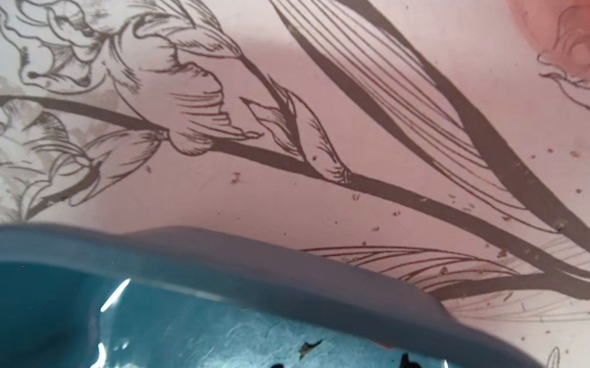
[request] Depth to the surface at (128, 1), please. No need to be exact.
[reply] 5 inches
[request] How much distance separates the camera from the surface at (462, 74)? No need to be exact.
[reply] 4 inches
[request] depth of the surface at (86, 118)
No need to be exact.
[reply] 5 inches
